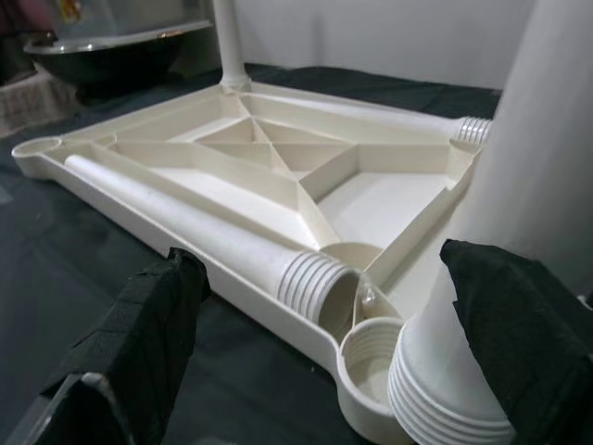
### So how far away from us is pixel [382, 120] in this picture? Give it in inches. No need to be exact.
17 in

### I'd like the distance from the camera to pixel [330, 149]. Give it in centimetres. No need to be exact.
40 cm

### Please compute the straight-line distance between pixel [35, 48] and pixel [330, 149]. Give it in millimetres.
777 mm

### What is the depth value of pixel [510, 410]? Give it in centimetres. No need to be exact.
7 cm

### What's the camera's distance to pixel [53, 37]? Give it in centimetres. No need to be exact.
85 cm

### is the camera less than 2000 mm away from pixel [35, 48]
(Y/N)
Y

